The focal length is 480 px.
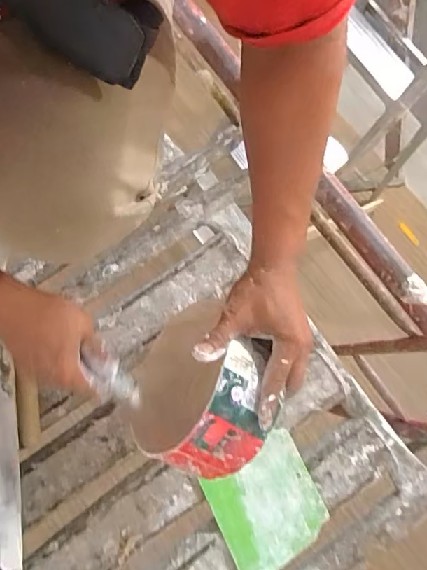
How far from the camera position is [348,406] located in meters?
0.645

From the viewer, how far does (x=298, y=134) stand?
435 millimetres

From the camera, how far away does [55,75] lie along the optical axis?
0.260 m

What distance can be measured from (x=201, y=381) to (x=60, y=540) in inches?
10.28

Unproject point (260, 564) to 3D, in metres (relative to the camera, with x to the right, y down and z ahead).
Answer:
(0.048, 0.322, 0.599)

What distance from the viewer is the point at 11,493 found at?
522 millimetres

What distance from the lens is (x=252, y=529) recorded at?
603mm

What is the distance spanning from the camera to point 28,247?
0.295m

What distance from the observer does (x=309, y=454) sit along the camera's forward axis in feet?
2.065

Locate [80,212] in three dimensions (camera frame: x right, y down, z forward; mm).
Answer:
(-84, -46, 287)

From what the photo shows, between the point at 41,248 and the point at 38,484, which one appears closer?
the point at 41,248

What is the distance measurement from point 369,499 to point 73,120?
0.589 m

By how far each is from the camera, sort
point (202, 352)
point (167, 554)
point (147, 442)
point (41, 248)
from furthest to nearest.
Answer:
point (167, 554) > point (147, 442) > point (202, 352) > point (41, 248)

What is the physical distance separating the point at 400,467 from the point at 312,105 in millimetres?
461

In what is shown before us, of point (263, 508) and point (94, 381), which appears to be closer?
point (94, 381)

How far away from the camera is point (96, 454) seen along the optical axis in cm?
60.4

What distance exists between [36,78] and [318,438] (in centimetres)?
53.8

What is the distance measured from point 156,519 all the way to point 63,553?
0.384 feet

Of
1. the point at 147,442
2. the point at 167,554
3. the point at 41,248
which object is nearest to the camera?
the point at 41,248

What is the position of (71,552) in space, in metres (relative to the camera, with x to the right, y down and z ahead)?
(-0.173, 0.318, 0.584)

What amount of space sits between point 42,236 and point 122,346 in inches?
14.00

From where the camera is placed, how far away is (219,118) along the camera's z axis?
0.794 m

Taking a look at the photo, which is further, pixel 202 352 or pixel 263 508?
pixel 263 508
